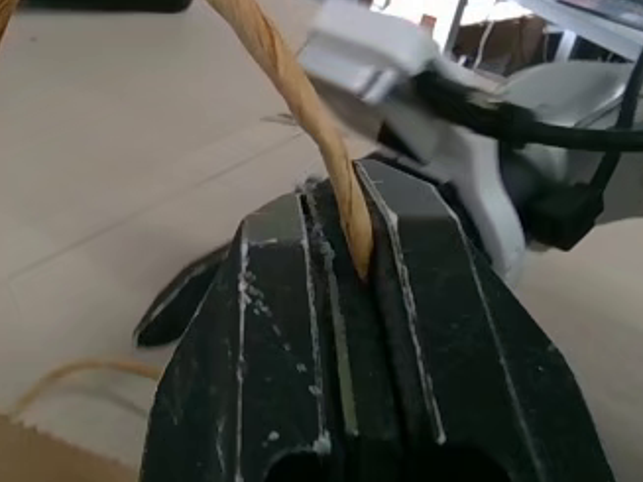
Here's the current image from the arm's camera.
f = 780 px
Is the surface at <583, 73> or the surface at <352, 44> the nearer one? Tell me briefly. Closer: the surface at <352, 44>
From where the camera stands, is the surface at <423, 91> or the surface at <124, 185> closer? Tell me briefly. The surface at <423, 91>, I think.
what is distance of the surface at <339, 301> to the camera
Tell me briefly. Roughly 0.070 m from the viewpoint.
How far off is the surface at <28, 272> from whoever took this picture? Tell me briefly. About 0.302 m from the camera.
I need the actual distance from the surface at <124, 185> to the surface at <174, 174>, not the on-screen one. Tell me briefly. About 0.033 m, straight-line.
